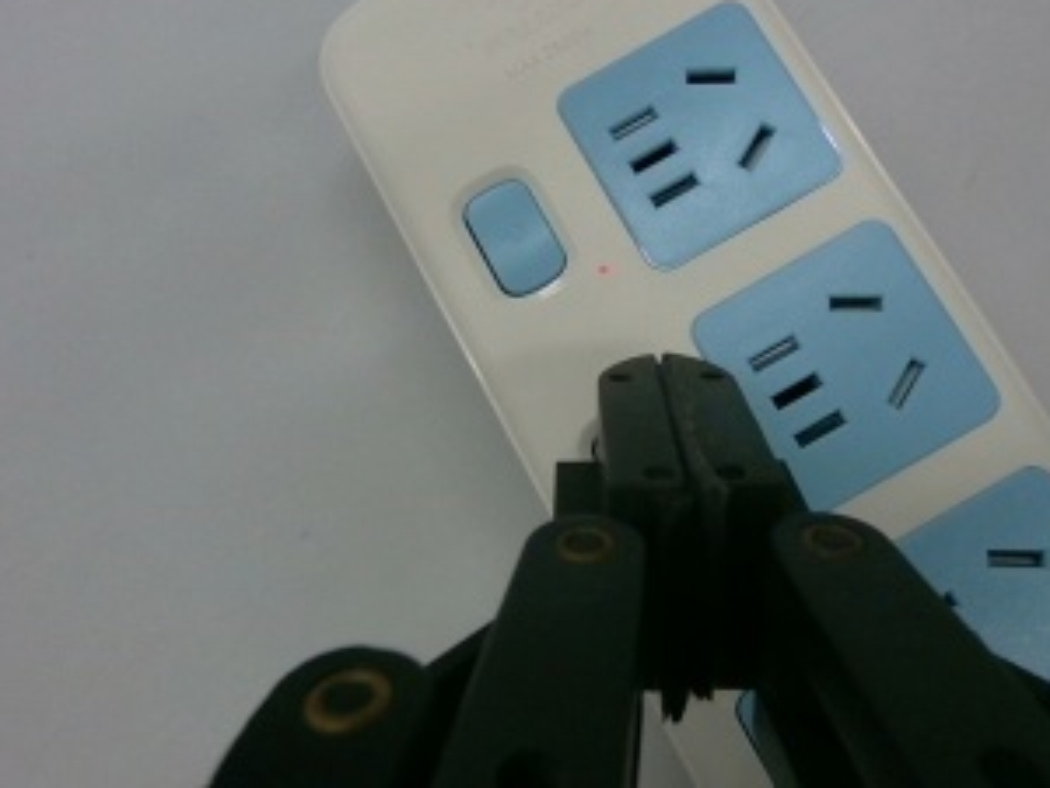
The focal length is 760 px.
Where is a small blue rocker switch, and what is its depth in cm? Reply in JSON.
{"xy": [509, 232], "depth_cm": 11.9}
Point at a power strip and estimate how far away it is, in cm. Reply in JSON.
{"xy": [435, 173], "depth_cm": 12.2}
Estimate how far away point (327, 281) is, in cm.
15.0
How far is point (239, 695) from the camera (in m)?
0.139
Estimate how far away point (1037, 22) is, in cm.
14.8
